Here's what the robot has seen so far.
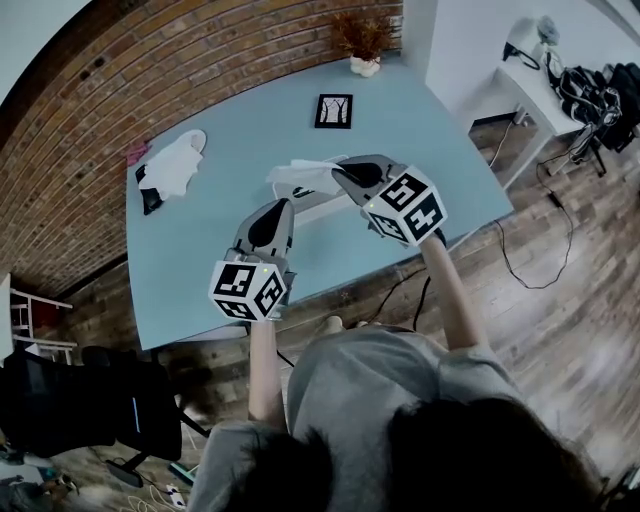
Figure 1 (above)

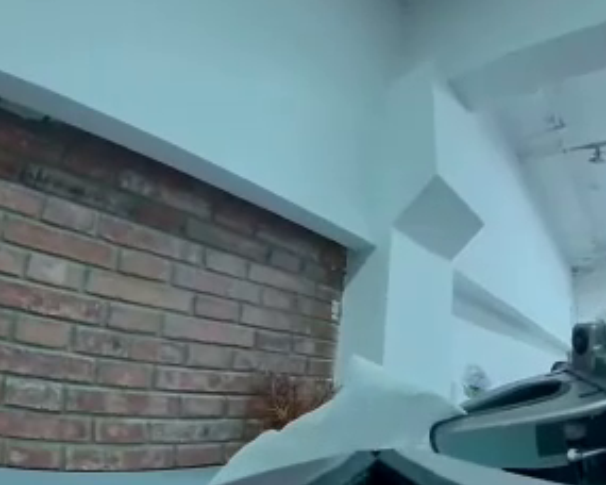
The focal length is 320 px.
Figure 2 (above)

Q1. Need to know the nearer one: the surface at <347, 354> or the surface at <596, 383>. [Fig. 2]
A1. surface at <596, 383>

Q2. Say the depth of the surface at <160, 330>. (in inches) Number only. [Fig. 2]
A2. 27.4

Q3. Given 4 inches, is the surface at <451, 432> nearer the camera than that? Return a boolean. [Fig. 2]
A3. false

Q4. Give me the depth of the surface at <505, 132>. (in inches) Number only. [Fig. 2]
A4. 96.6

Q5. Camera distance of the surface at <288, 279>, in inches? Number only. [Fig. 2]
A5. 37.2

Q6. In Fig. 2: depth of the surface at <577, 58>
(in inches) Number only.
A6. 34.2

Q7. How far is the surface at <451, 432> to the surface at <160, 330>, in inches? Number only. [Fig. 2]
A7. 27.2

